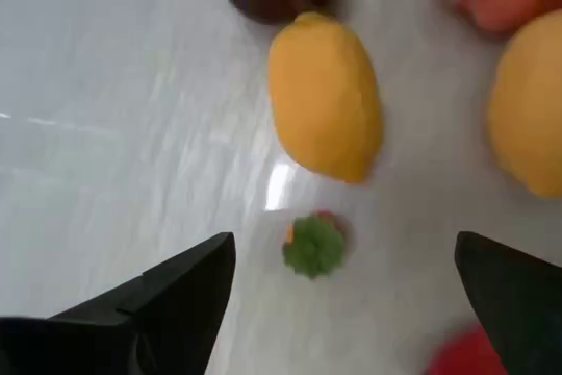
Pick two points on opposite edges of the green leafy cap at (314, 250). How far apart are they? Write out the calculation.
Real size ≈ 3.5 cm
Opposite edges: (314, 213), (314, 278)
Size in pixels = 278 - 213 = 65 px
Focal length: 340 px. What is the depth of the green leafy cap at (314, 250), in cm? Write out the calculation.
Distance from the camera = focal length * real size / size in pixels = 340 * 3.5 / 65 = 18.3 cm
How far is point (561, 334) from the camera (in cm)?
6.6
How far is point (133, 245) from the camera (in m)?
0.195
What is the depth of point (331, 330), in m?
0.185
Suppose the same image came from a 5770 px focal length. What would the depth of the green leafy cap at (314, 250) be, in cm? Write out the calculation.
Distance from the camera = focal length * real size / size in pixels = 5770 * 3.5 / 65 = 310.7 cm
